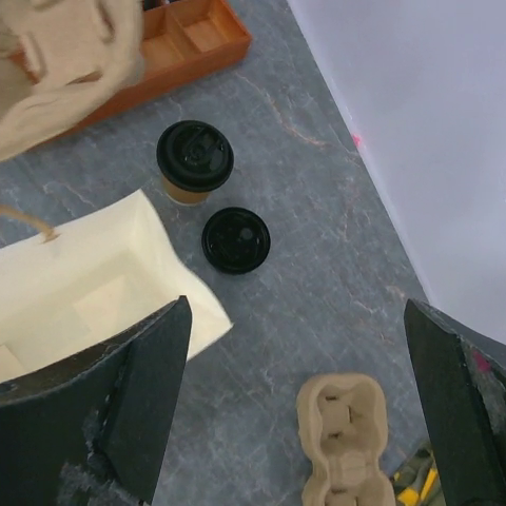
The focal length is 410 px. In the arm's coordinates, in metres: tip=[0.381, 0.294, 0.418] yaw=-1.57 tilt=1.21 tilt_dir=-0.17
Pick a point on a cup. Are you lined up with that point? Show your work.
Cup: pixel (194, 158)
Going straight down, the gripper lands at: (165, 363)
Gap right in the picture ≈ -0.001 m
Gap up in the picture ≈ 0.222 m
Picture right, in the arm's axes = (cos(yaw), sin(yaw)) = (cos(-1.57), sin(-1.57)) = (0.001, -1.000)
Picture up, in the arm's axes = (-sin(yaw), cos(yaw)) = (1.000, 0.001)
Move = gap right × picture right + gap up × picture up = -0.001 × (0.001, -1.000) + 0.222 × (1.000, 0.001) = (0.222, 0.001) m
Goal = tip + move = (0.381, 0.294) + (0.222, 0.001) = (0.603, 0.295) m
Length of the move = √(0.222² + 0.001²) = 0.222 m
Lined up (within 0.02 m)? 0.222 ≥ 0.02, so no
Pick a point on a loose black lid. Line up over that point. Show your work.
Loose black lid: pixel (236, 240)
Going straight down, the gripper lands at: (165, 363)
Gap right in the picture ≈ 0.076 m
Gap up in the picture ≈ 0.161 m
Picture right, in the arm's axes = (cos(yaw), sin(yaw)) = (cos(-1.57), sin(-1.57)) = (0.001, -1.000)
Picture up, in the arm's axes = (-sin(yaw), cos(yaw)) = (1.000, 0.001)
Move = gap right × picture right + gap up × picture up = 0.076 × (0.001, -1.000) + 0.161 × (1.000, 0.001) = (0.161, -0.076) m
Goal = tip + move = (0.381, 0.294) + (0.161, -0.076) = (0.542, 0.218) m
Length of the move = √(0.161² + (-0.076)²) = 0.178 m
Lined up to begin with (within 0.02 m)? 0.178 ≥ 0.02, so no
